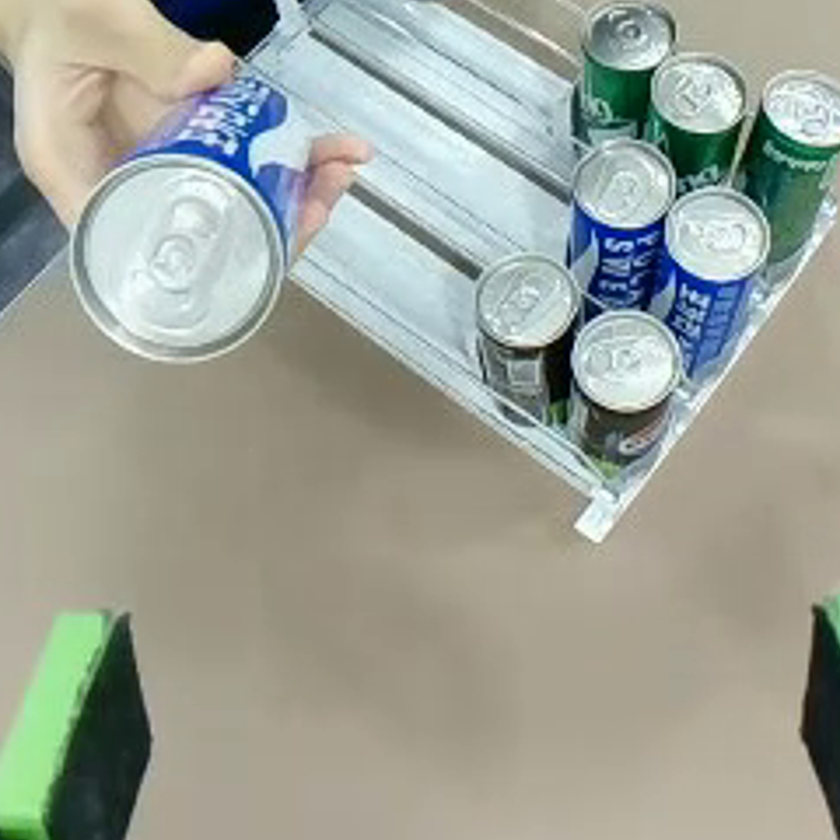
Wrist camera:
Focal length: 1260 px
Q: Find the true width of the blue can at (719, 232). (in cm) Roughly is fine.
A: 4 centimeters
